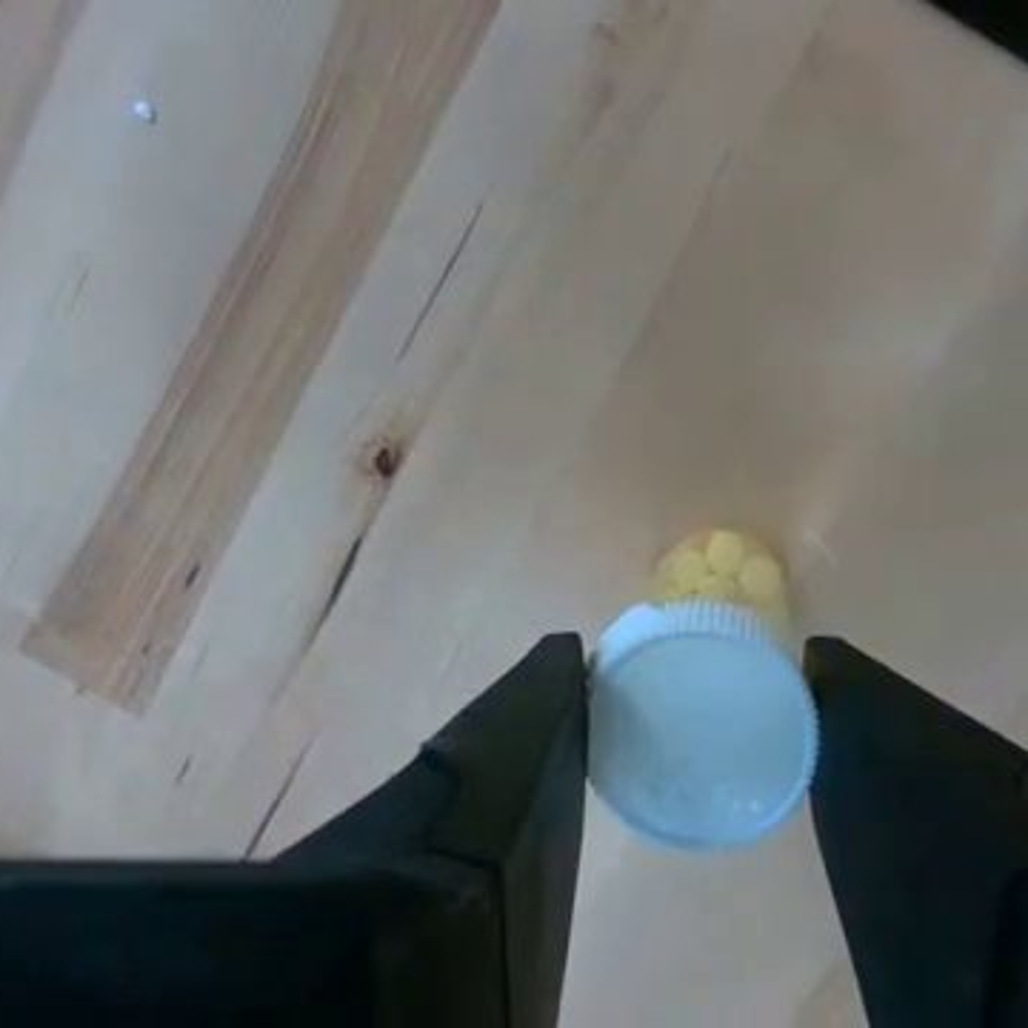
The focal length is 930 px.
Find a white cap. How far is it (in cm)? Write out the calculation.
Location: (698, 689)
Edge pixels: (703, 603), (703, 849)
Span in pixels = 849 - 603 = 246 px
Physical span ≈ 2.5 cm
Distance = focal length * physical span / span in pixels = 930 * 2.5 / 246 = 9.5 cm
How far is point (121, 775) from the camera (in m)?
0.18
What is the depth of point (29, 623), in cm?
17.1
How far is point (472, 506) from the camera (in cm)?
16.3
